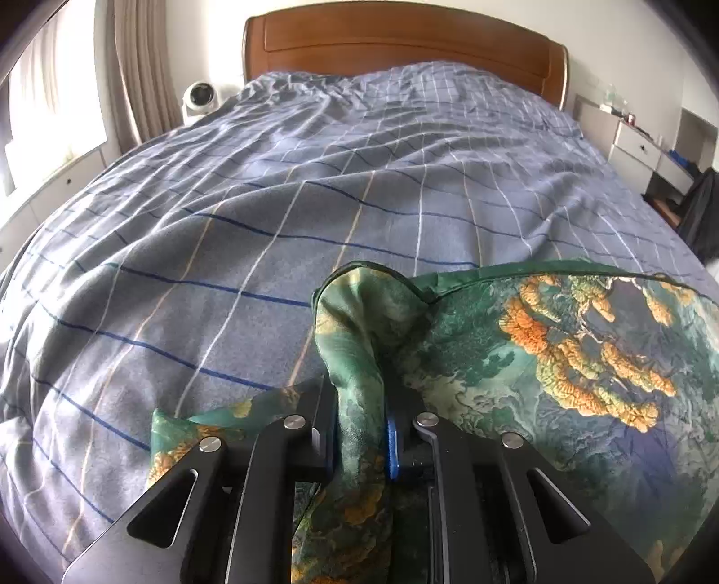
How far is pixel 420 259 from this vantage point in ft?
0.61

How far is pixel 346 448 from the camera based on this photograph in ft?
0.25

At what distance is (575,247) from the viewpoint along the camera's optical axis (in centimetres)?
21.9

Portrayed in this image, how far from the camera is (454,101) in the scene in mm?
815

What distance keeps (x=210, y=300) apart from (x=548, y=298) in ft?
0.65

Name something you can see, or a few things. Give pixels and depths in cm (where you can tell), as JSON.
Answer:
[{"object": "white fan", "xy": [200, 97], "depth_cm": 120.7}, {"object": "wooden headboard", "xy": [404, 41]}, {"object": "bed", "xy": [314, 202], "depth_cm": 20.3}]

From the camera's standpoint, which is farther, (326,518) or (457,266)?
(457,266)

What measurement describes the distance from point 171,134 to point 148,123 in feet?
4.05

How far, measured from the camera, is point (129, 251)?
0.495ft

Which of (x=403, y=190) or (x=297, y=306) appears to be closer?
(x=297, y=306)

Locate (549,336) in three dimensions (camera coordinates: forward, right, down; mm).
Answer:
(119, 98, 19)

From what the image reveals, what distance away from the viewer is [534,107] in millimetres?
787

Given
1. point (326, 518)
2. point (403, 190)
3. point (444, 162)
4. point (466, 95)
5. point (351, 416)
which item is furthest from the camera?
point (466, 95)

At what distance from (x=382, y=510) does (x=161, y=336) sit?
14.3 centimetres

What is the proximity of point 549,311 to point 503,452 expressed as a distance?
0.325 feet

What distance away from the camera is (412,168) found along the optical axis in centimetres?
27.0

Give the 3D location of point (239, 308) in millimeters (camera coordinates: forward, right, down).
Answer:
(146, -66, 5)

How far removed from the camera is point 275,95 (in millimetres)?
850
